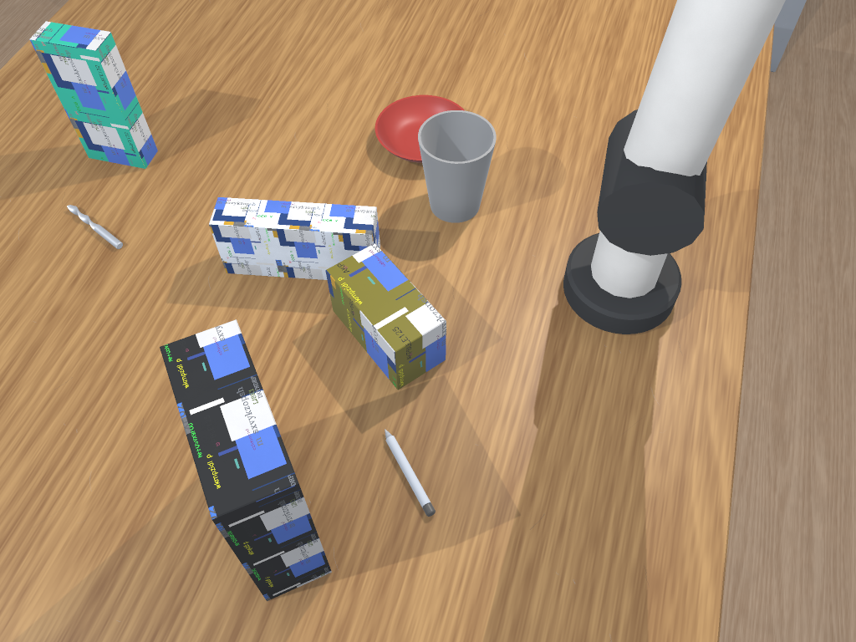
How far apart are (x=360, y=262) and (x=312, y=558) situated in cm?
30.4

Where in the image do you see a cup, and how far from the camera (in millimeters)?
(456,178), 851 millimeters

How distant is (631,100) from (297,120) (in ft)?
1.504

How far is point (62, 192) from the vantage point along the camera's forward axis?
3.151 feet

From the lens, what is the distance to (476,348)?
82.3cm

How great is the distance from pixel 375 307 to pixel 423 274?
0.133 metres

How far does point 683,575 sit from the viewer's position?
0.683 m

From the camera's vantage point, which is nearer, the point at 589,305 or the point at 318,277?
the point at 589,305

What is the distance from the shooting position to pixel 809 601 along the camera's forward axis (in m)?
1.409

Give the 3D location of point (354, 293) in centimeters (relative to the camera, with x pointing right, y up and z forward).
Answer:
(-7.5, 2.7, 77.3)

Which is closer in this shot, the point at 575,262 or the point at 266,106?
the point at 575,262

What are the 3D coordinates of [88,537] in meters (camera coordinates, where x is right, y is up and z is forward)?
(-0.315, -0.200, 0.708)

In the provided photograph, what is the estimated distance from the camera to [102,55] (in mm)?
850

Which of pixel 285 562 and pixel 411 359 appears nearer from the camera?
pixel 285 562

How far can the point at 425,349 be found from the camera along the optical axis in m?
0.768

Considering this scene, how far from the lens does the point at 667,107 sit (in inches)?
24.39

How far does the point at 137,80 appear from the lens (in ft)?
3.559

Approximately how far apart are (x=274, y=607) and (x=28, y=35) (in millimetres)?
2375
